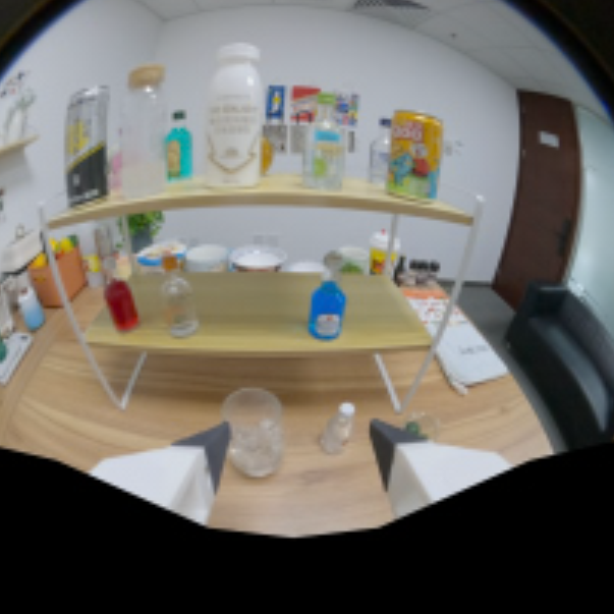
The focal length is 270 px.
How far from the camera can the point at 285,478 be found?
12.09 inches

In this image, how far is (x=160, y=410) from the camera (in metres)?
0.367

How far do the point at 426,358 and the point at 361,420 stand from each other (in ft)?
0.486

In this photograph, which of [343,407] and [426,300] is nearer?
[343,407]

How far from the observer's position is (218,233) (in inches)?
78.70

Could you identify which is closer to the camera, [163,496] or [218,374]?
[163,496]

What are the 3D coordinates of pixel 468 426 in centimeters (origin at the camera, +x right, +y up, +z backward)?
(29.2, -21.5, -37.6)

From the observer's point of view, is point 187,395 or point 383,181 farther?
point 187,395

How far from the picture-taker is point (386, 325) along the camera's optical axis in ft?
1.151

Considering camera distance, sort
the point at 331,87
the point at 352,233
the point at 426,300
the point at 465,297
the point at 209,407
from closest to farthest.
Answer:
the point at 209,407 < the point at 426,300 < the point at 331,87 < the point at 352,233 < the point at 465,297

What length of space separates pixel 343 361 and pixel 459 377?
240mm

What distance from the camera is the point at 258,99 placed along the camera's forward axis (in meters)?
0.176

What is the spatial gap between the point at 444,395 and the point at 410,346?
0.705 ft

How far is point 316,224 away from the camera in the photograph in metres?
2.058

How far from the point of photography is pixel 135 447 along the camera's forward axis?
0.299m

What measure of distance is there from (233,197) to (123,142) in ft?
0.432

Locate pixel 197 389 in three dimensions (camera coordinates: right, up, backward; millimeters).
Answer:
(-188, -145, -420)

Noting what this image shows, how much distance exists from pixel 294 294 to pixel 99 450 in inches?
16.19

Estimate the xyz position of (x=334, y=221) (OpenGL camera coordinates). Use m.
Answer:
(0.225, 0.683, -2.057)

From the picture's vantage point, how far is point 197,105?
1.407m

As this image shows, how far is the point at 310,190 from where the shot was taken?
0.718 ft

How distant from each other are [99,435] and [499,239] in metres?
3.324

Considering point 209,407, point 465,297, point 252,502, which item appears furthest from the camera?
point 465,297
